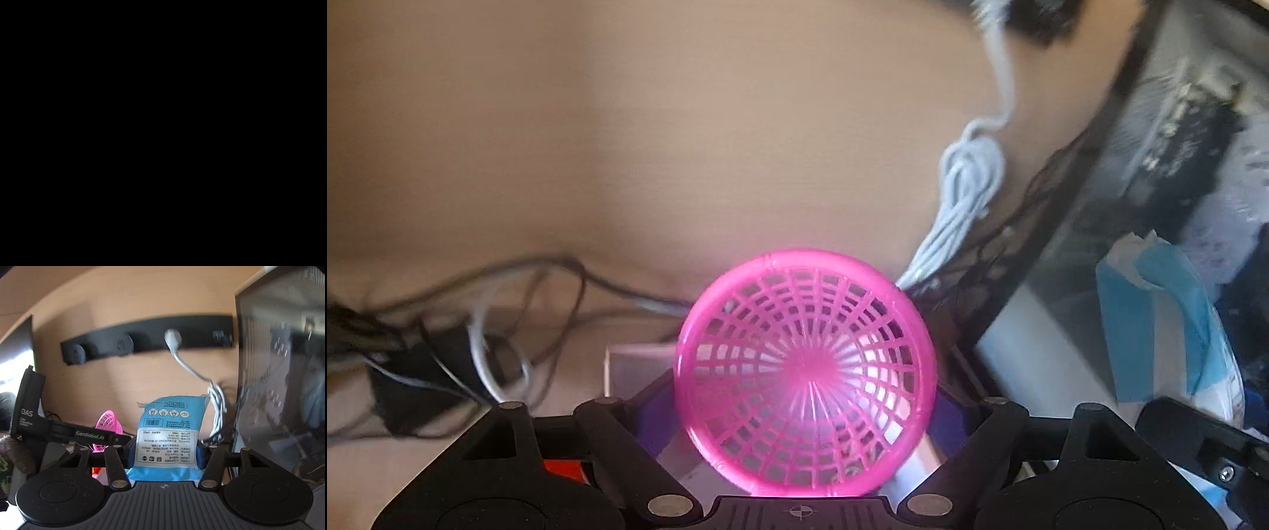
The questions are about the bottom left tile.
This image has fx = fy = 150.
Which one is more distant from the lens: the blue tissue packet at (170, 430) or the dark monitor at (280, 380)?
the dark monitor
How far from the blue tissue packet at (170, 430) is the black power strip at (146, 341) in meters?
0.281 m
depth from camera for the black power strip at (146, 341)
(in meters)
0.340 m
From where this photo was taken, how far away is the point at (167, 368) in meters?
0.379 m
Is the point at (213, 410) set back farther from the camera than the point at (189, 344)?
yes
